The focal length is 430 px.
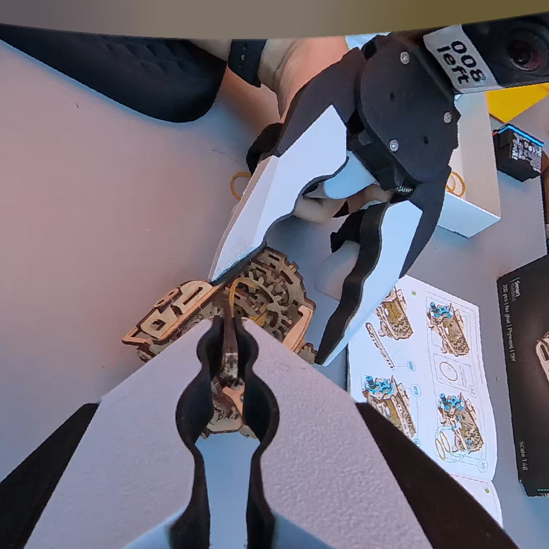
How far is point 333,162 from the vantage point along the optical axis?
0.758 feet

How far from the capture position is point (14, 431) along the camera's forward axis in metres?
0.188

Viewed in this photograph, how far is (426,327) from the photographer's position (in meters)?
0.363

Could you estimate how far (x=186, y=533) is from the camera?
0.062 metres

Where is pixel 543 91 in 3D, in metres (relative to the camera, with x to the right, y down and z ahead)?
(0.280, -0.179, 0.532)

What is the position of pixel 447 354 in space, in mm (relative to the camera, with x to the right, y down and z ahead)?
(140, 71, 358)

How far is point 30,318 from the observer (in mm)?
217

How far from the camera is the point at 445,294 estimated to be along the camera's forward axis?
39.0 centimetres

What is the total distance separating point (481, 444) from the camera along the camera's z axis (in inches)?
12.84

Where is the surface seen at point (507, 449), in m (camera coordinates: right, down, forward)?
(0.190, 0.148, 0.348)

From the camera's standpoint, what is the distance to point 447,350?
361 millimetres

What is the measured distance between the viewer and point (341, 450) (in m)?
0.080
